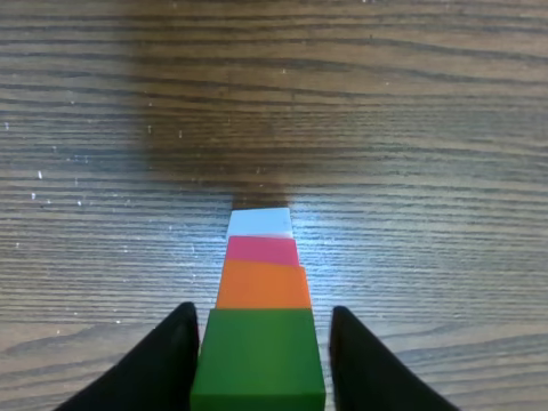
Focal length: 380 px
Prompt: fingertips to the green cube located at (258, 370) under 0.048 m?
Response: Yes.

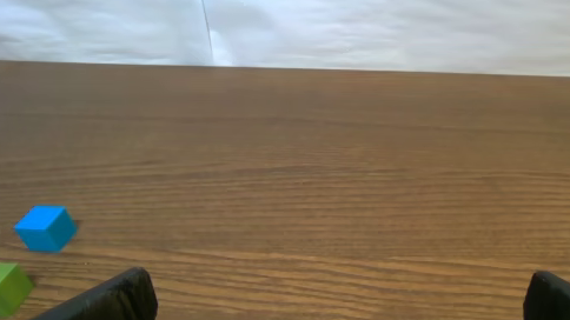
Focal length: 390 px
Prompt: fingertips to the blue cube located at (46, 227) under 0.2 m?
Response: No.

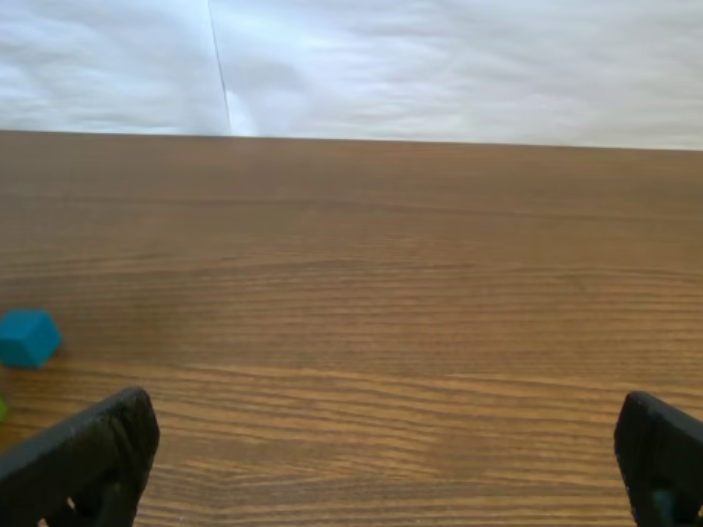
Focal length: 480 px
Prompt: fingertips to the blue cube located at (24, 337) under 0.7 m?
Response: Yes.

